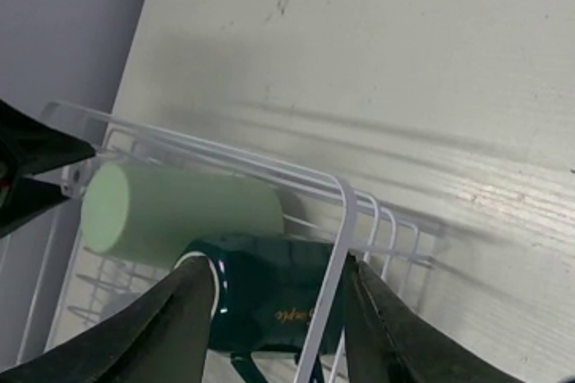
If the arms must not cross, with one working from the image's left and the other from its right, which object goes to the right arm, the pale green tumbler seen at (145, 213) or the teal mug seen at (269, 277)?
the teal mug
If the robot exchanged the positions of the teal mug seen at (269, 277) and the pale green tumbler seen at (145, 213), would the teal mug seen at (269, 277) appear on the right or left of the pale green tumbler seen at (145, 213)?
left
